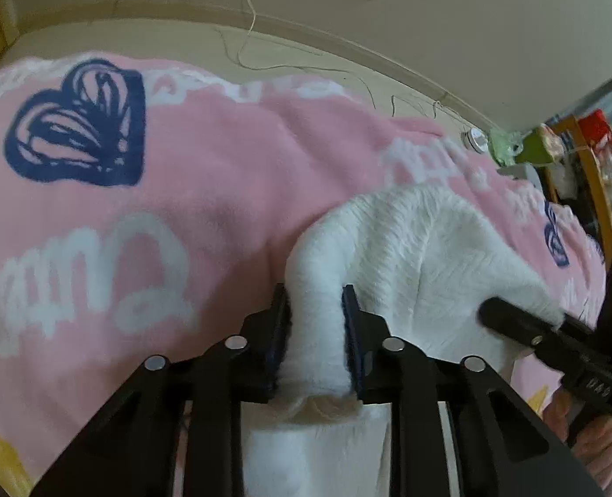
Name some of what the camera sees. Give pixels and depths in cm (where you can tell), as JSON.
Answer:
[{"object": "pink blanket", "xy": [209, 183], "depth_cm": 13.7}, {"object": "white knitted garment", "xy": [424, 253]}]

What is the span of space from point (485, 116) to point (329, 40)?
2.883ft

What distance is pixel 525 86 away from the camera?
74.4 cm

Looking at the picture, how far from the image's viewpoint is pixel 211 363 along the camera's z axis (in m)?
0.074

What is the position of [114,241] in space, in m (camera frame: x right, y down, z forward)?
(-0.101, -0.002, 0.116)

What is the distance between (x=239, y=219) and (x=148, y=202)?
5.2 cm

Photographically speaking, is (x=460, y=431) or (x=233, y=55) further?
(x=233, y=55)

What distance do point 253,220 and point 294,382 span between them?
0.087 m

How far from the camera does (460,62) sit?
0.759 meters

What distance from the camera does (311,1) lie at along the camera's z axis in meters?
0.615

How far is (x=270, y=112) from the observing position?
0.150m

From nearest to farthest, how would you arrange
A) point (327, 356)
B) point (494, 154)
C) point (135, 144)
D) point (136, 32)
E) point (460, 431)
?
point (460, 431) → point (327, 356) → point (135, 144) → point (136, 32) → point (494, 154)

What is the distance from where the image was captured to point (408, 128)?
18.7cm

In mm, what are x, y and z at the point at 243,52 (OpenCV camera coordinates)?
(-222, -663, 727)

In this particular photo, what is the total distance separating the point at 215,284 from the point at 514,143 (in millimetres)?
1632

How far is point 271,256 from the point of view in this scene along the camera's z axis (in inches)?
5.41

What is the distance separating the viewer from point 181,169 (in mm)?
133

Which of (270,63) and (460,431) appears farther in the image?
(270,63)
